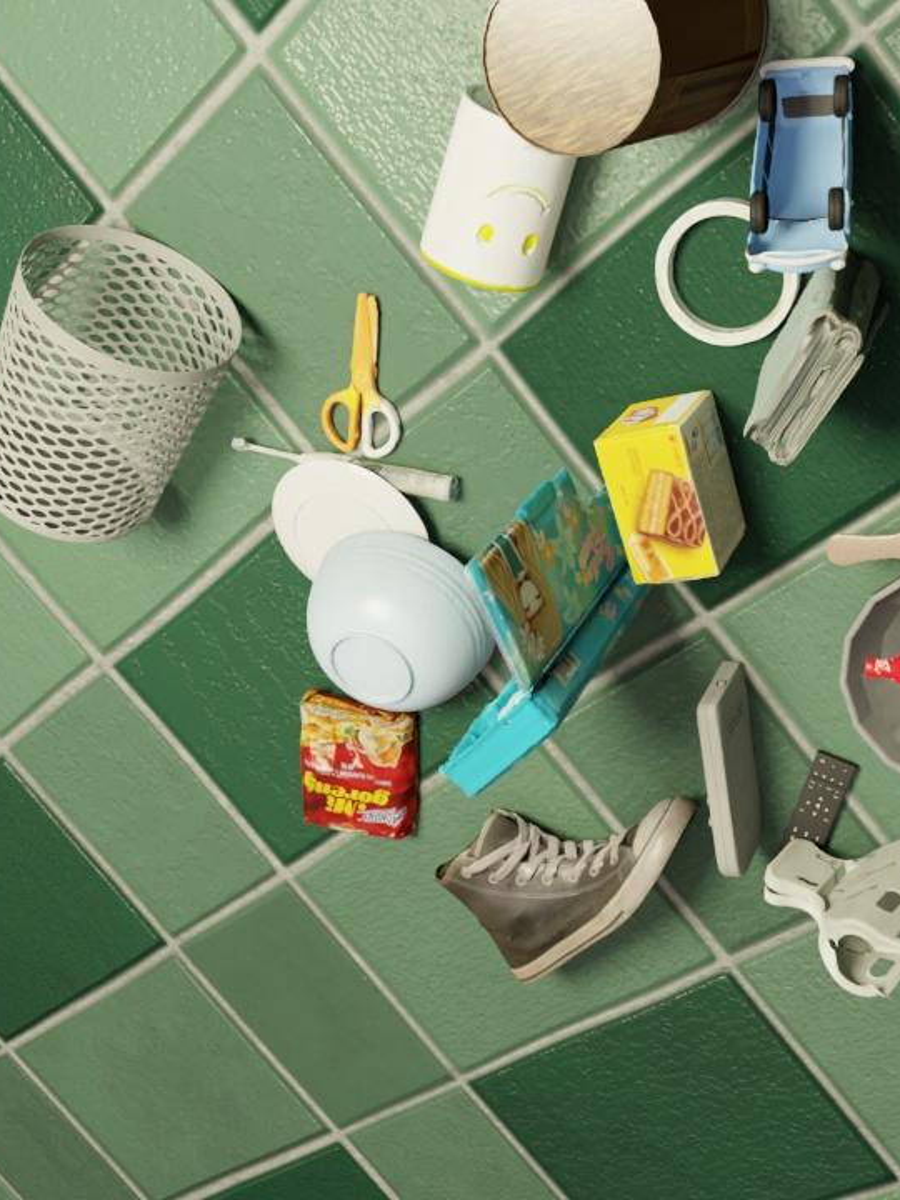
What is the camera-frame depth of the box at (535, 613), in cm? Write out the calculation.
Edge pixels: (612, 518), (440, 771)
Real span across the view: about 20.3 cm
Span in the image = sqrt((612 - 440)^2 + (771 - 518)^2) = 306 px
Focal length: about 1530 px
Depth = focal length * real span / span in the image = 1530 * 20.3 / 306 = 101.5 cm
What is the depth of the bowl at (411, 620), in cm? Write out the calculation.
Edge pixels: (306, 632), (494, 632)
Real span across the view: about 14.2 cm
Span in the image = 494 - 306 = 188 px
Depth = focal length * real span / span in the image = 1530 * 14.2 / 188 = 115.6 cm
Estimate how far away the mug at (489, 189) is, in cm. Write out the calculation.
Edge pixels: (485, 88), (434, 266)
Real span across the view: about 11.8 cm
Span in the image = sqrt((485 - 434)^2 + (266 - 88)^2) = 185 px
Depth = focal length * real span / span in the image = 1530 * 11.8 / 185 = 97.6 cm
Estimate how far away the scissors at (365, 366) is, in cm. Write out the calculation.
Edge pixels: (357, 296), (386, 456)
Real span across the view: about 11.8 cm
Span in the image = sqrt((386 - 357)^2 + (456 - 296)^2) = 163 px
Depth = focal length * real span / span in the image = 1530 * 11.8 / 163 = 110.8 cm
